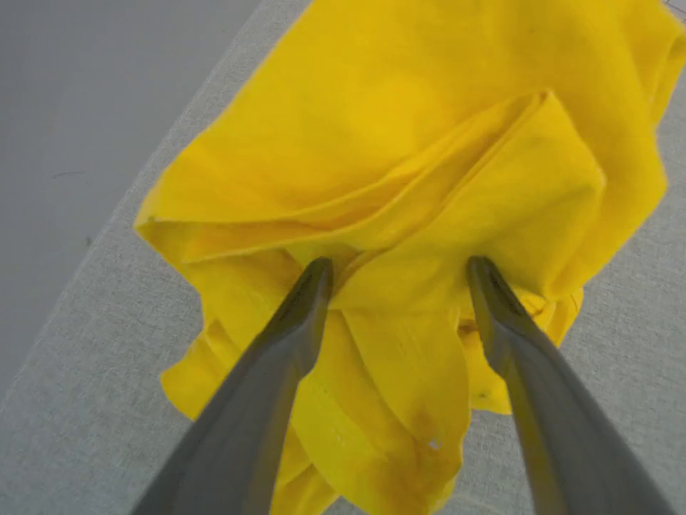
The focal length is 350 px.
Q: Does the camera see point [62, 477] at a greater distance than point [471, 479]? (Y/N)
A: Y
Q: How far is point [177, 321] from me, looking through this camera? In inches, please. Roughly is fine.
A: 7
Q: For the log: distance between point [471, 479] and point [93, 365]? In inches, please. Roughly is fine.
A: 7
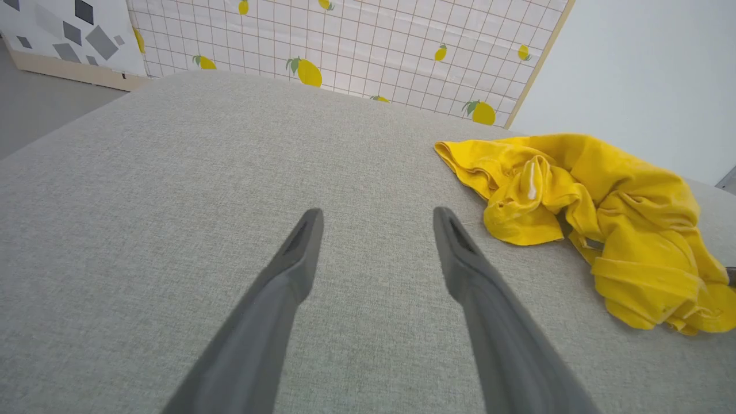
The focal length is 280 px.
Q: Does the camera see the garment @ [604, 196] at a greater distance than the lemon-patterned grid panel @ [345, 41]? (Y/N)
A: N
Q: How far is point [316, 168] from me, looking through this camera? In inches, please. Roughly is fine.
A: 10
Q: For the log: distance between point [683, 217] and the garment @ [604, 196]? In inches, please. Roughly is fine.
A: 2
